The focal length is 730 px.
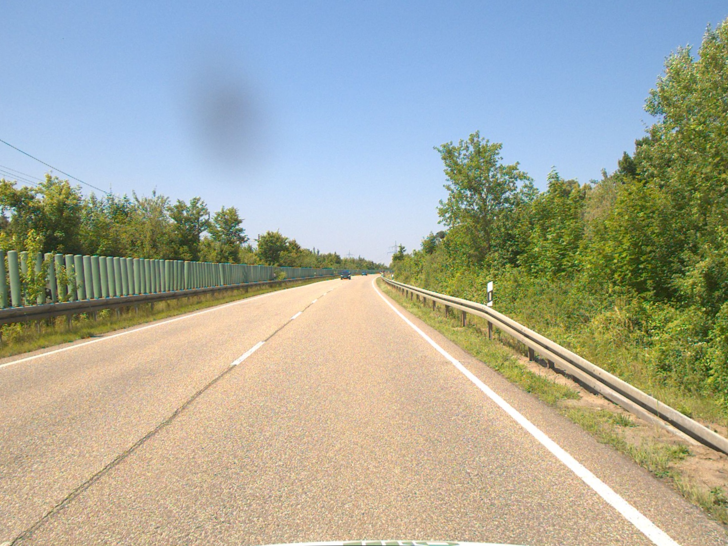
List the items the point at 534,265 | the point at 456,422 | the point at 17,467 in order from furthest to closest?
the point at 534,265, the point at 456,422, the point at 17,467

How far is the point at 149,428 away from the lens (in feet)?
23.7

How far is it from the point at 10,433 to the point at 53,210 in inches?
850

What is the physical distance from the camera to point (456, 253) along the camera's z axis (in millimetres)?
43388

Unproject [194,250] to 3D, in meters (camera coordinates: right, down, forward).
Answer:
(-11.28, -1.44, 48.91)

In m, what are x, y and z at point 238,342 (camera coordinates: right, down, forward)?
(-2.75, 1.45, 16.11)

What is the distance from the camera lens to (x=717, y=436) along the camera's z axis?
735cm

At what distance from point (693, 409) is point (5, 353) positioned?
11.5 metres

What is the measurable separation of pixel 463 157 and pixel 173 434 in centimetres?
3159

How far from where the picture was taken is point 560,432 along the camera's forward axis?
7227 mm

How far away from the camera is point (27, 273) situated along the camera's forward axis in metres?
17.2

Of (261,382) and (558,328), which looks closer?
(261,382)

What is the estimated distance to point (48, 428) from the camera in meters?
7.21

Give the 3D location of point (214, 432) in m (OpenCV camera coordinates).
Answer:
(-1.44, 1.46, 7.07)

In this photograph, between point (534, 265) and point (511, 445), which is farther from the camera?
point (534, 265)

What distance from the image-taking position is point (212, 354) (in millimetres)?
13678

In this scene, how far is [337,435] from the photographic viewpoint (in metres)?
6.95

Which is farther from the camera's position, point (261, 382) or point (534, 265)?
point (534, 265)

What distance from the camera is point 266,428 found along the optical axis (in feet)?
24.0

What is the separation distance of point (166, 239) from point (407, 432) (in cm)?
3697

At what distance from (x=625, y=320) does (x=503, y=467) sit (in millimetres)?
10841

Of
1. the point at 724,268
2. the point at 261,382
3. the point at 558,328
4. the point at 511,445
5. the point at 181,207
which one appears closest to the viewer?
the point at 511,445

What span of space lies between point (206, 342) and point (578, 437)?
10526mm
